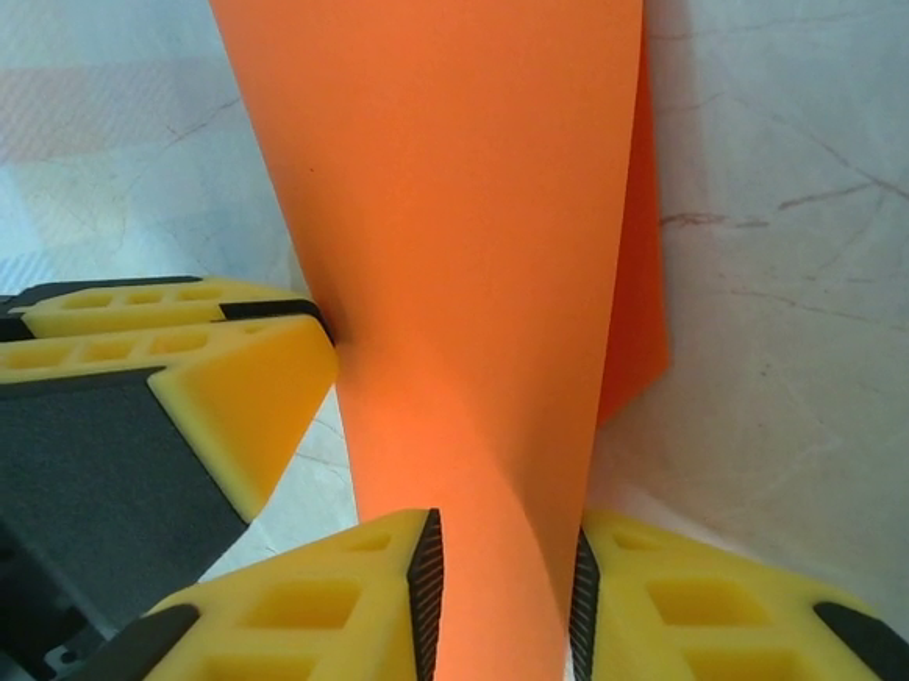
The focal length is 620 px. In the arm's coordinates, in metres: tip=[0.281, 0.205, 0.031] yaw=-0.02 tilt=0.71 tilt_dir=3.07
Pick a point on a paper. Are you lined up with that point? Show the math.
Paper: pixel (453, 166)
Going straight down, the gripper lands at: (578, 472)
Offset right in the image ≈ -0.026 m
Offset up in the image ≈ 0.050 m
Image right, in the arm's axes = (cos(yaw), sin(yaw)) = (cos(-0.02), sin(-0.02)) = (1.000, -0.020)
Image up, in the arm's axes = (-sin(yaw), cos(yaw)) = (0.020, 1.000)
Move = offset right · image right + offset up · image up = -0.026 · (1.000, -0.020) + 0.050 · (0.020, 1.000) = (-0.025, 0.051) m
Goal = tip + move = (0.281, 0.205) + (-0.025, 0.051) = (0.256, 0.256) m
Distance to move = √((-0.025)² + 0.051²) = 0.057 m
Lined up (within 0.02 m)? 0.057 ≥ 0.02, so no
